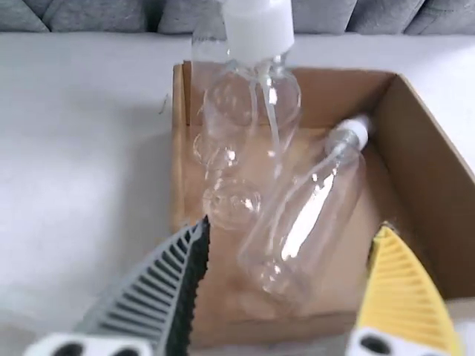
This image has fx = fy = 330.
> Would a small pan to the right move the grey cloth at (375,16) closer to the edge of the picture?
No.
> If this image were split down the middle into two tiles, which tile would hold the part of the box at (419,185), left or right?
Right.
